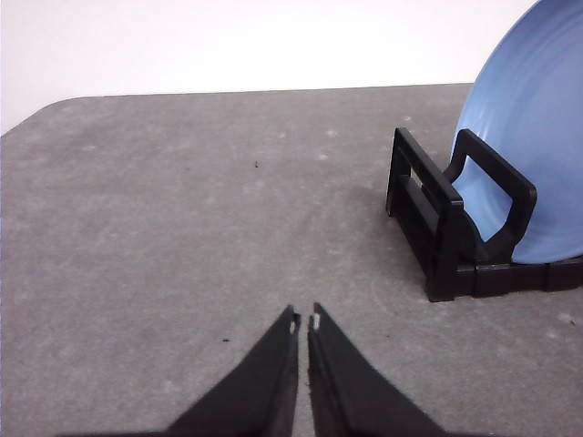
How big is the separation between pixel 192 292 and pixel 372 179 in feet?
0.73

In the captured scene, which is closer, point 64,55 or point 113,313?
point 113,313

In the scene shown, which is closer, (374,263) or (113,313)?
(113,313)

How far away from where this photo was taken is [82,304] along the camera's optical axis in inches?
11.39

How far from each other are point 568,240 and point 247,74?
0.56 meters

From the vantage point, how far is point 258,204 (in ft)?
1.29

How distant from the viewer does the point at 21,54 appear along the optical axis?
658 mm

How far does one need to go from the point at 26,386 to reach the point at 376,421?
245 millimetres

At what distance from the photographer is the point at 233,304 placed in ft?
0.94

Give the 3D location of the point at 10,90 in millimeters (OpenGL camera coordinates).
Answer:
(-485, 211, -687)

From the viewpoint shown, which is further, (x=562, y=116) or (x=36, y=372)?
(x=562, y=116)

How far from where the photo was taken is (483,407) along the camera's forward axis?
218 mm

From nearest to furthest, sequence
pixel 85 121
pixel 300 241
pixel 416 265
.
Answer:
pixel 416 265 → pixel 300 241 → pixel 85 121

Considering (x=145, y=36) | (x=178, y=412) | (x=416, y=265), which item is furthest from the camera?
(x=145, y=36)

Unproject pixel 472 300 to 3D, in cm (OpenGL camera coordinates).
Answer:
(11.5, -5.7, -28.3)

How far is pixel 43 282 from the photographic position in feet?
1.02

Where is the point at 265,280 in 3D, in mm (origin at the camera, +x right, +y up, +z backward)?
(-28, -47, -305)

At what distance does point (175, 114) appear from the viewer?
612 millimetres

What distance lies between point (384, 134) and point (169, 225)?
0.973ft

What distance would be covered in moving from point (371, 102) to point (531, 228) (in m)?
0.39

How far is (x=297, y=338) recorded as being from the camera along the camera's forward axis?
0.10m

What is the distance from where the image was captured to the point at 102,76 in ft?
2.24

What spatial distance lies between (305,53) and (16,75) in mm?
472
